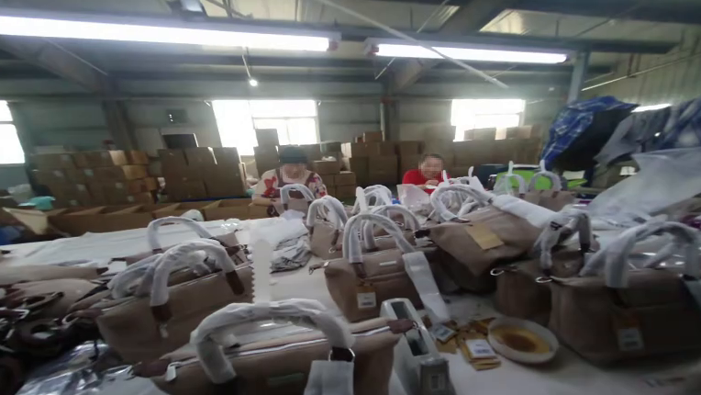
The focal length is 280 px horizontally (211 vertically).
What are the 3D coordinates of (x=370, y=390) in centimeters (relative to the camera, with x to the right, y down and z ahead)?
(2.6, 33.3, 33.5)

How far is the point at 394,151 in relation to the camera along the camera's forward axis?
7.37 metres

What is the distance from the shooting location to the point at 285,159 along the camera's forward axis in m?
1.87

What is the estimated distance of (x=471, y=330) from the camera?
0.55 meters

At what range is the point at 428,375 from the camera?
378mm

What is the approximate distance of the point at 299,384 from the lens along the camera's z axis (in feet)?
1.02

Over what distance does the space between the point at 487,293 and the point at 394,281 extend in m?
0.29

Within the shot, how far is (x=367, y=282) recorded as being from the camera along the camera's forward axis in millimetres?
614

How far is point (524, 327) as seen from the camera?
1.723 feet

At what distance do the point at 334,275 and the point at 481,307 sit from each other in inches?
14.51

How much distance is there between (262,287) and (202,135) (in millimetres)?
7963

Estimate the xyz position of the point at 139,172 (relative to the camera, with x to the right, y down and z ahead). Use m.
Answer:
(-4.771, -0.715, 6.617)

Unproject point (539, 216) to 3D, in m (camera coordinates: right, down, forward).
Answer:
(0.404, 0.056, 0.599)

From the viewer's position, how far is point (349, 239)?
67.5 centimetres

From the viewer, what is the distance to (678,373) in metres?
0.42
